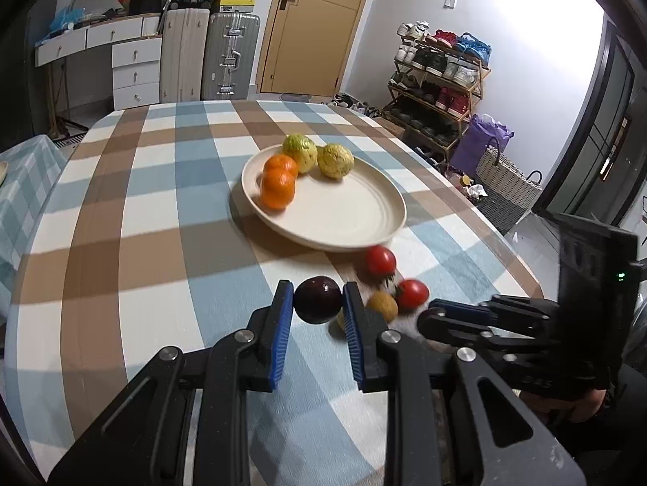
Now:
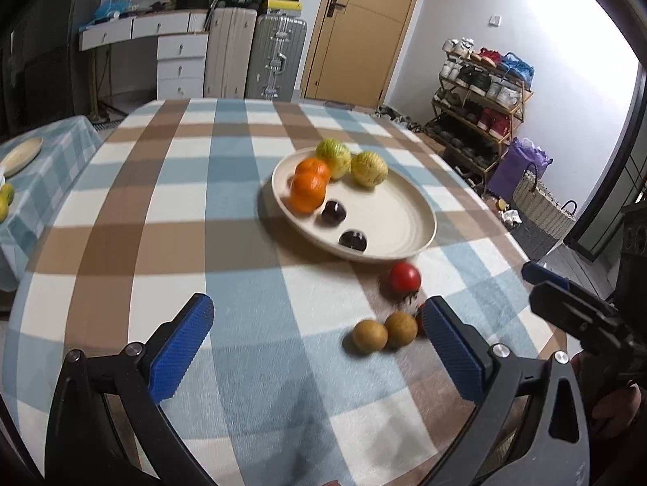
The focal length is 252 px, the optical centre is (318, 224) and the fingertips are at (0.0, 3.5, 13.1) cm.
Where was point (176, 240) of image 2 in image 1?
[154, 250]
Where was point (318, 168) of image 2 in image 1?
[286, 164]
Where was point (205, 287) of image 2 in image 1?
[189, 293]
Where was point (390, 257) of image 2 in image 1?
[364, 245]
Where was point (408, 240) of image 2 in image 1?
[380, 225]
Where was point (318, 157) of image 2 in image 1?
[285, 153]
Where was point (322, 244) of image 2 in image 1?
[297, 238]
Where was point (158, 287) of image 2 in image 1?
[144, 299]
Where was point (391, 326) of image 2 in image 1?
[372, 306]
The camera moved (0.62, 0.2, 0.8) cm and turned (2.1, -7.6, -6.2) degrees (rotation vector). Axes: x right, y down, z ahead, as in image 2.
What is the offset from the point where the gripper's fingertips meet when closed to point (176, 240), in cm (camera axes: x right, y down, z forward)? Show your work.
Match in image 1: (154, 250)
Lens distortion: too large to triangulate
Depth: about 23.6 cm
Right of the camera: about -15.0 cm
Down from the camera: about 1.7 cm
From the fingertips = (right, down, depth) - fingertips = (-15.0, 1.7, 23.6) - (0.0, 3.5, 13.1) = (-15.0, -1.8, 10.5) cm
Would the fingertips close on that exact spot? no
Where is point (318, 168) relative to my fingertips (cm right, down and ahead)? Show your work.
Match in image 1: (286, 164)
Lens distortion: small
Corrected for the turn = (286, 164) rotated by (-2.1, 7.6, 6.2) degrees = (326, 173)
Disparity in x = 326 - 318 = 8 px, too small to triangulate
Depth: about 32.6 cm
Right of the camera: about 0.1 cm
Down from the camera: about -7.4 cm
From the fingertips = (right, down, depth) - fingertips = (0.1, -7.4, 32.6) - (0.0, 3.5, 13.1) = (0.1, -10.9, 19.5) cm
Would the fingertips close on that exact spot? no
